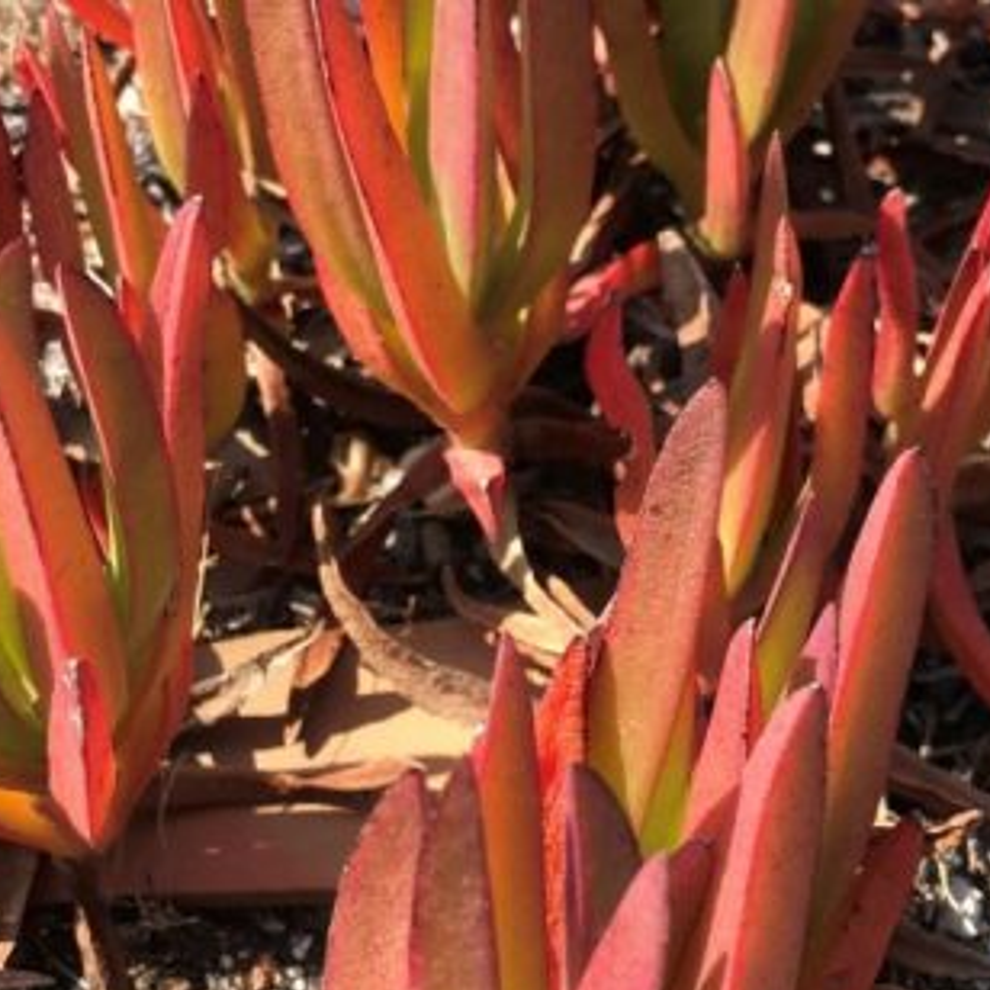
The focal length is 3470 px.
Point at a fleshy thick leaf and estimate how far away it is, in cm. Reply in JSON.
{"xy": [660, 612], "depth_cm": 53.9}
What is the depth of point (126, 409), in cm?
57.8
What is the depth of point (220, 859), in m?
0.679
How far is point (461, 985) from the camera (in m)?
0.489
